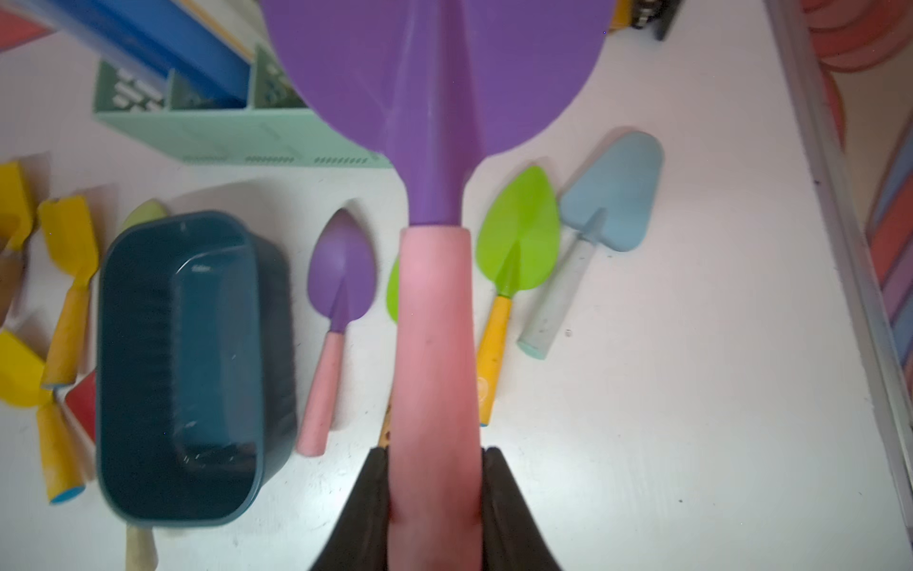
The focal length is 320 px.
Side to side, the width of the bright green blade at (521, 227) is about 2.9 inches.
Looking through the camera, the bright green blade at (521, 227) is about 11.8 inches away.
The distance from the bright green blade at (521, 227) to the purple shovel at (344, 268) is 7.0 inches.
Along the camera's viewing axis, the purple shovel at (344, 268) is 12.7 inches out.
